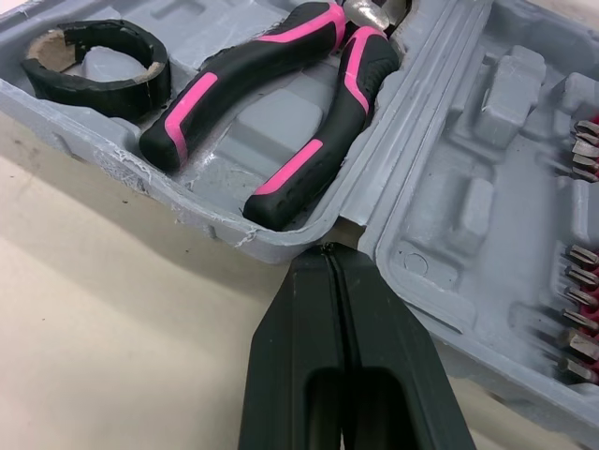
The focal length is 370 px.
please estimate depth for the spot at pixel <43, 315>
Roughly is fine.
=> approximately 9 cm
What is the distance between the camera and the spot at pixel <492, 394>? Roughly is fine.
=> approximately 10 cm
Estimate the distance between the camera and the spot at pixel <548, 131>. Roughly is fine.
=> approximately 15 cm
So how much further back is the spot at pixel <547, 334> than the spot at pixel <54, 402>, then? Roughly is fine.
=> approximately 2 cm
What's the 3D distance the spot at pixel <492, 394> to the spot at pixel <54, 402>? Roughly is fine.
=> approximately 11 cm
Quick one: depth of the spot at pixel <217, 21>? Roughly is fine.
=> approximately 14 cm
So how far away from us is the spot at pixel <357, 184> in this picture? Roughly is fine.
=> approximately 10 cm
